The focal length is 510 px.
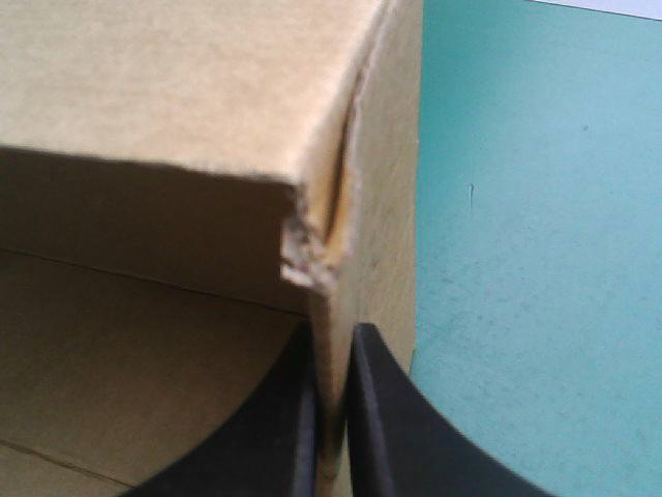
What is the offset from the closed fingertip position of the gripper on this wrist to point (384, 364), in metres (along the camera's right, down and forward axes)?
(0.009, -0.006, -0.026)

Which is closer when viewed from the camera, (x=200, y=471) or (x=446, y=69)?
(x=200, y=471)

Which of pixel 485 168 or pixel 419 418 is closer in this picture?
pixel 419 418

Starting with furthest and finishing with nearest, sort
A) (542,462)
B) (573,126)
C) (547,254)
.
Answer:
(573,126), (547,254), (542,462)

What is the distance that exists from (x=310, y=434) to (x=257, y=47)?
0.062 metres

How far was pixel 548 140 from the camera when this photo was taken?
1.078 feet

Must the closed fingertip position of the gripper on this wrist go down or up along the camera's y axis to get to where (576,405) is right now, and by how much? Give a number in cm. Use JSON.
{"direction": "down", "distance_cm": 4.8}

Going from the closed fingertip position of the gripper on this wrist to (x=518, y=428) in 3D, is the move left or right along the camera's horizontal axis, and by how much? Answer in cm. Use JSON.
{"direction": "right", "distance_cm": 8.1}

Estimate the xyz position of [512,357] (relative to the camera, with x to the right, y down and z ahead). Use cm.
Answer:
(8.7, 6.3, 24.5)

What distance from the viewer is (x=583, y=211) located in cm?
29.1

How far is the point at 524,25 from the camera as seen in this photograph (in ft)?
1.339

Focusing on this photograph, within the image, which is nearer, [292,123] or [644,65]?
[292,123]

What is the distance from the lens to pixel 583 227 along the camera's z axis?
0.935ft

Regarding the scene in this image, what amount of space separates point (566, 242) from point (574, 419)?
0.314 ft

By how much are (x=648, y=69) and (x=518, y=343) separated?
0.236 m

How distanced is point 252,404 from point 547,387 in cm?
19.3

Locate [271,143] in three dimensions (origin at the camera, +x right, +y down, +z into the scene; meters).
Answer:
(-0.008, -0.011, 0.072)

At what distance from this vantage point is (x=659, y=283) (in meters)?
0.259

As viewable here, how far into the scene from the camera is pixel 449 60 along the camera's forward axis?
39.2 centimetres

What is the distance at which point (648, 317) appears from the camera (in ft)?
0.817

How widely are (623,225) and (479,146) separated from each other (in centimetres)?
9.5

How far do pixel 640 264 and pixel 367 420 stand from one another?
0.243 meters

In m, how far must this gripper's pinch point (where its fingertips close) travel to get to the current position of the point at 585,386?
0.164

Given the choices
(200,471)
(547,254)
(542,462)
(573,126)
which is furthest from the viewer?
(573,126)

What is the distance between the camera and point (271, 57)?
8.4 centimetres

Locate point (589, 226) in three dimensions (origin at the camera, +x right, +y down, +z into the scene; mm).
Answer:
(143, 1, 285)

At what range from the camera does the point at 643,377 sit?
9.14 inches
